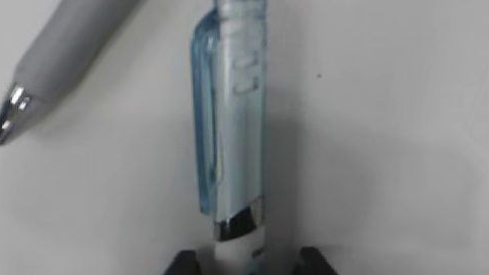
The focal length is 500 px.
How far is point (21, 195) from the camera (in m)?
0.121
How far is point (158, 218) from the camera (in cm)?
12.1
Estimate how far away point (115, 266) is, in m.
0.125
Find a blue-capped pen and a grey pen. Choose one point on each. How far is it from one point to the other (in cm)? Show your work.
Blue-capped pen: pixel (231, 138), depth ≈ 10.0 cm
Grey pen: pixel (89, 20), depth ≈ 10.0 cm
Gap across the image ≈ 3.7 cm
Depth gap = 10.0 − 10.0 = 0.0 cm
Distance = √(gap across the image² + depth gap²) = √(3.7² + 0.0²) = 3.7 cm
